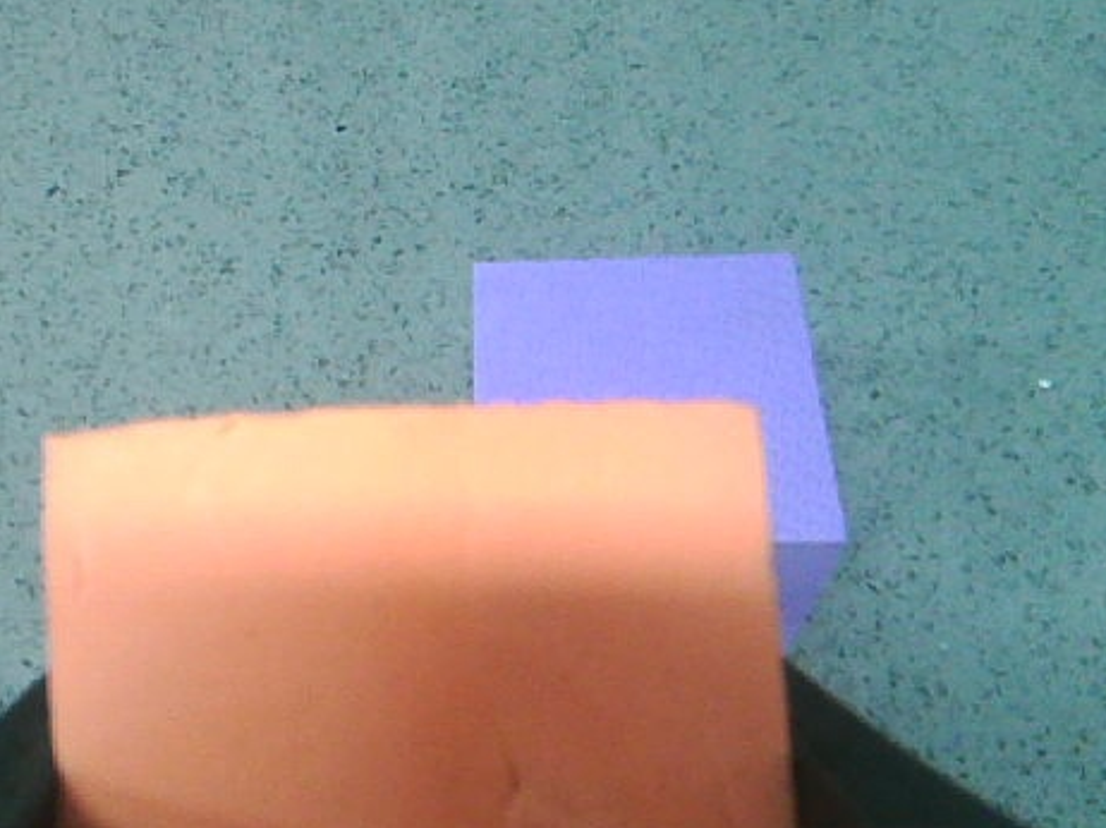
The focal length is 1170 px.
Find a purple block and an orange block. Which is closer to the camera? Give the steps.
Purple block: pixel (626, 326), depth ≈ 21.6 cm
Orange block: pixel (420, 683), depth ≈ 8.8 cm
Depths: 8.8 < 21.6
Closer: orange block
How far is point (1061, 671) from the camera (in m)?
0.24
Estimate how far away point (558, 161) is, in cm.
32.0
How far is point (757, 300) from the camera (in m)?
0.22
